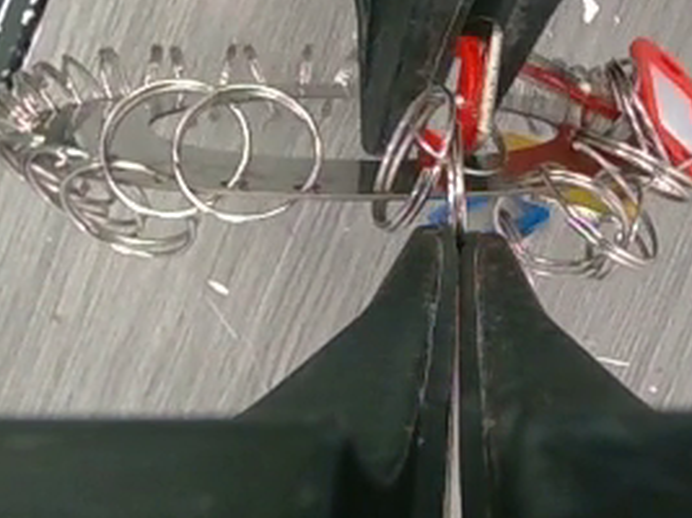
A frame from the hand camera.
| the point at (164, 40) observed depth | 38.2 cm |
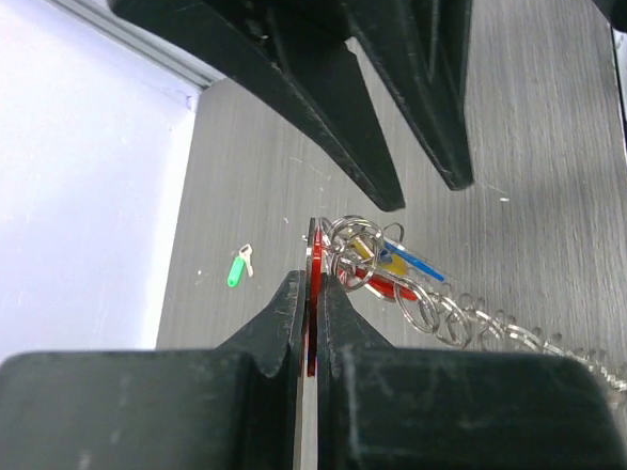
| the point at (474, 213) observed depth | 40.7 cm |
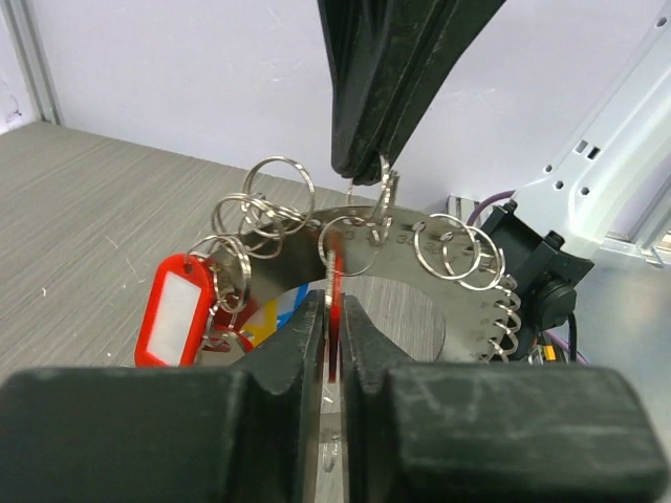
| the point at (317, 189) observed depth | 63.6 cm |
